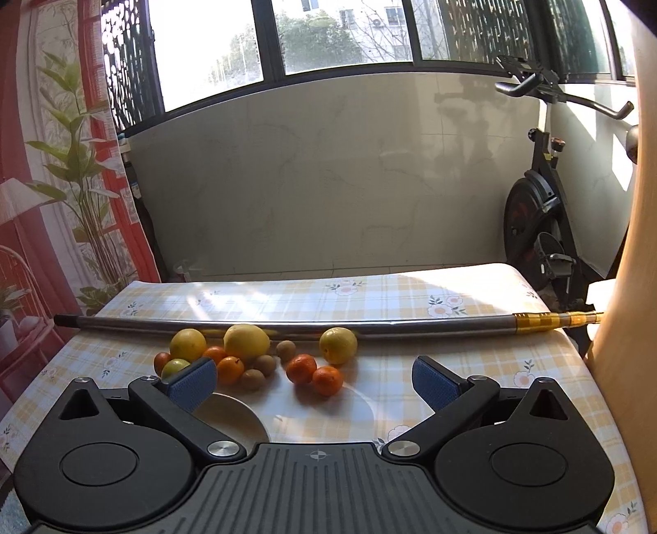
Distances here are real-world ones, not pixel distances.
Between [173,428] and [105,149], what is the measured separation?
1.211 m

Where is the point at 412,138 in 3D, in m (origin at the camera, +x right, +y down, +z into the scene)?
(0.448, -0.682, 1.245)

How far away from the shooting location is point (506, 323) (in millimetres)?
356

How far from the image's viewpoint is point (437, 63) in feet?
3.555

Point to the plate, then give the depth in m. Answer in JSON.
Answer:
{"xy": [242, 419], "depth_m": 0.311}

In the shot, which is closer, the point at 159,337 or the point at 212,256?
the point at 159,337

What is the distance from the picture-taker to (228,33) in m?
1.210

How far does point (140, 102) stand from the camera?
4.868 ft

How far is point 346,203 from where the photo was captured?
4.811 ft

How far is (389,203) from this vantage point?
1423 millimetres

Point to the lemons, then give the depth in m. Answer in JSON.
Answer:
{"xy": [246, 340], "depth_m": 0.390}

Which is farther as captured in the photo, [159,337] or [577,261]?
[577,261]

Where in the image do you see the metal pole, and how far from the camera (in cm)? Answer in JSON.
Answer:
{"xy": [287, 324], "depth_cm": 43.3}

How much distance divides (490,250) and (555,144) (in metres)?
0.779

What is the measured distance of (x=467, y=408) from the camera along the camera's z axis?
0.070 m

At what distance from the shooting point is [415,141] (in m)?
1.247

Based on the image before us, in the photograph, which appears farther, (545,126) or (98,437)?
(545,126)

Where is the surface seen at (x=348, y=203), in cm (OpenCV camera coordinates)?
(16.3, -40.9, 146.7)

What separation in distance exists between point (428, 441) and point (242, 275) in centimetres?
179.9

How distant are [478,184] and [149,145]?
5.941ft
